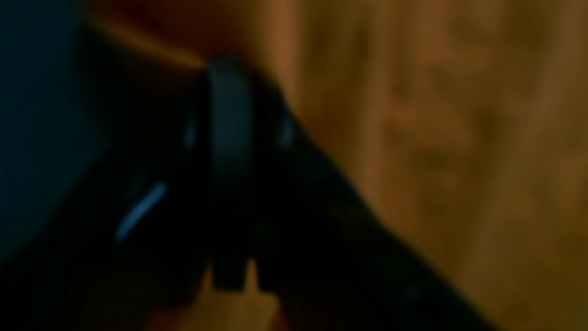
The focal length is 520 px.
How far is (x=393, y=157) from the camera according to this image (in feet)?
0.576

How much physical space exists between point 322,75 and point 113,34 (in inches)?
2.43

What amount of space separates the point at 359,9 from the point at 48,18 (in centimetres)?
8.6

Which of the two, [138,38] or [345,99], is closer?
[138,38]

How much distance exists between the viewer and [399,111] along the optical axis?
0.172m

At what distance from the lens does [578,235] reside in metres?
0.255

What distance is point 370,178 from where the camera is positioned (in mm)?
172

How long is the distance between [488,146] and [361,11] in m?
0.077

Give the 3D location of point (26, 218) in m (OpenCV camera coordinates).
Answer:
(-0.070, 0.014, 0.128)

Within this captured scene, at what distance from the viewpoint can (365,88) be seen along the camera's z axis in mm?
161

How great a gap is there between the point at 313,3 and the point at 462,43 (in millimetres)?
62

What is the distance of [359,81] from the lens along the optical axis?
15.9 centimetres

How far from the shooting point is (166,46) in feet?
0.395

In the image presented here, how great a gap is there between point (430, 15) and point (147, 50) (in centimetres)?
9.4

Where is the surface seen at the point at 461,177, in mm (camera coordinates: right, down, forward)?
(59, 4, 195)

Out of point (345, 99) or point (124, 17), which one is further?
point (345, 99)

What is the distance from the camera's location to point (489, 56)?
0.186 metres

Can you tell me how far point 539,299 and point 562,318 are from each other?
2.6cm

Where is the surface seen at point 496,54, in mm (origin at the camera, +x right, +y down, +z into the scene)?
(68, -39, 187)

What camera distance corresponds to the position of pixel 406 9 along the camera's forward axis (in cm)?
16.4
